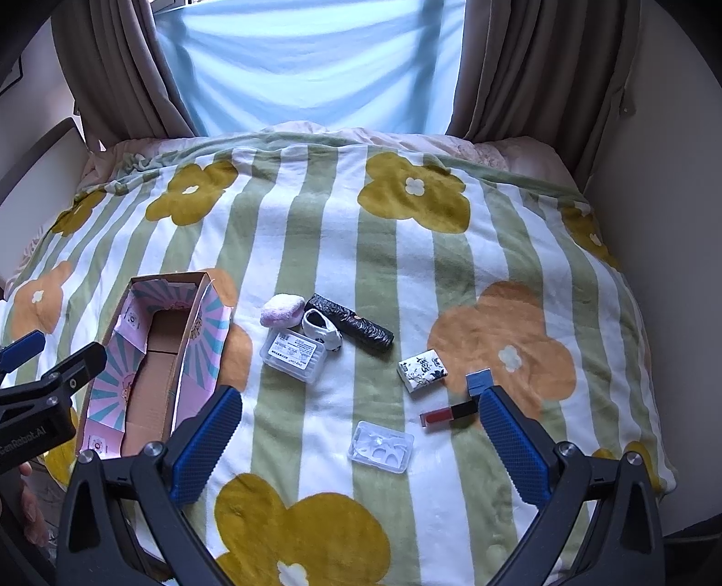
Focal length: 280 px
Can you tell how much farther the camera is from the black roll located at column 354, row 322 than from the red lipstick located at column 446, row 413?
7.2 centimetres.
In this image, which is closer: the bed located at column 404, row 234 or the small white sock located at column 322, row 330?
The small white sock.
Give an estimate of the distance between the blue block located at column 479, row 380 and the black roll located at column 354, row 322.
20.5 centimetres.
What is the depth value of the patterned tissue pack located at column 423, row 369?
38.5 centimetres.
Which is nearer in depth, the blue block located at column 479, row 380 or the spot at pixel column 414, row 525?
The spot at pixel column 414, row 525.
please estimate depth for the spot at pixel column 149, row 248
48.8 centimetres.
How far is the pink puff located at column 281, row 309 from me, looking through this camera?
39.1 centimetres.
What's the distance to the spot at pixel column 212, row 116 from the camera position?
84.7 centimetres.
